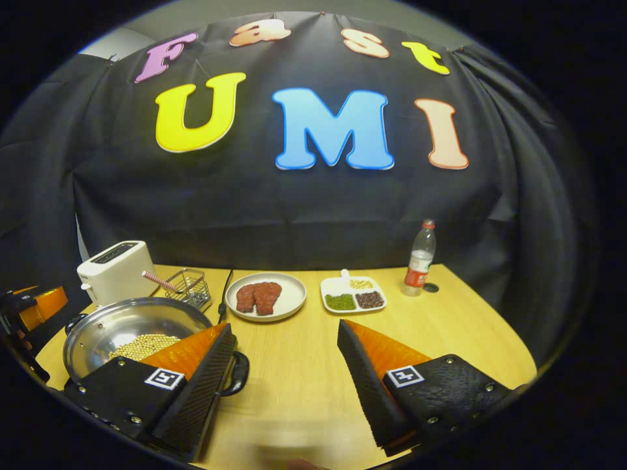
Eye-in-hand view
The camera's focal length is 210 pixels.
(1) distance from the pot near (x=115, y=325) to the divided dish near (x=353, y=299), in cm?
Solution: 54.5 cm
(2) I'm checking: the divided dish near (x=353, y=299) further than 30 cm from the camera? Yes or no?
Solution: yes
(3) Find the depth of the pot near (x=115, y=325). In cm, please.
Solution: 22.3 cm
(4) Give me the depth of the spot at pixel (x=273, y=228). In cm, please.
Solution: 61.1 cm
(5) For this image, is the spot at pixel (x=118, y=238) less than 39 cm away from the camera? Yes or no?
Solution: no
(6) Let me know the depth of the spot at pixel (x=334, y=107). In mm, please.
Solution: 504 mm
